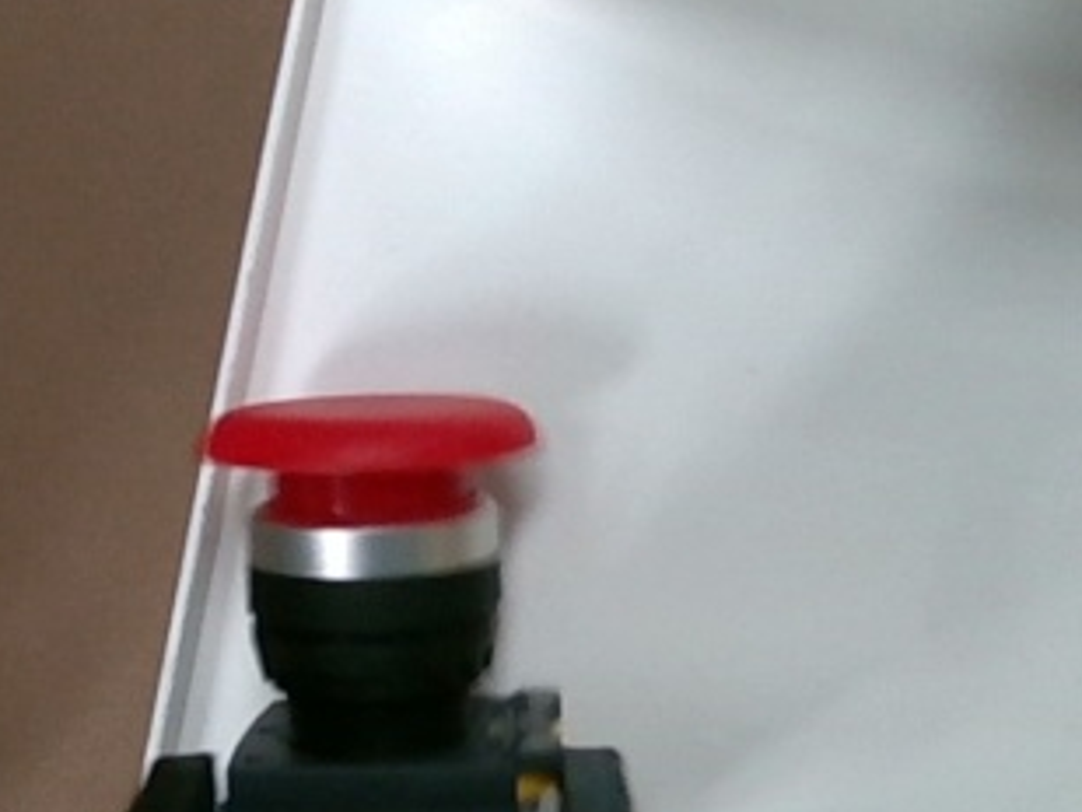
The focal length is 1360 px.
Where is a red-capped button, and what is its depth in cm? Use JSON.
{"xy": [362, 463], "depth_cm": 14.0}
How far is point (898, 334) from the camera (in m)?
0.172
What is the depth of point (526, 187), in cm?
16.9
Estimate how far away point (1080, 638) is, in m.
0.174
